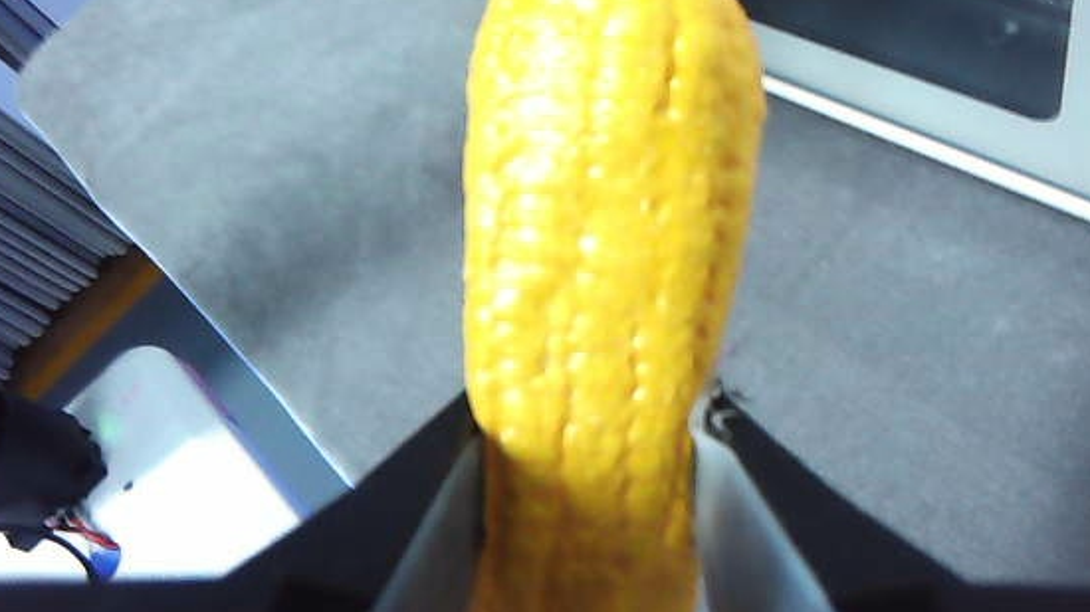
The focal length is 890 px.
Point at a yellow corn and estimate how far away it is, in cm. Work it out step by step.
Location: (613, 88)
Endpoints: (465, 312), (722, 325)
Size in pixels = √((722 − 465)² + (325 − 312)²) = 257 px
Actual size ≈ 3.3 cm
Depth = focal length × actual size / size in pixels = 890 × 3.3 / 257 = 11.4 cm
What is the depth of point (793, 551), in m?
0.09
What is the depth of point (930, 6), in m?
0.30
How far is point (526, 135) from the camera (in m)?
0.11
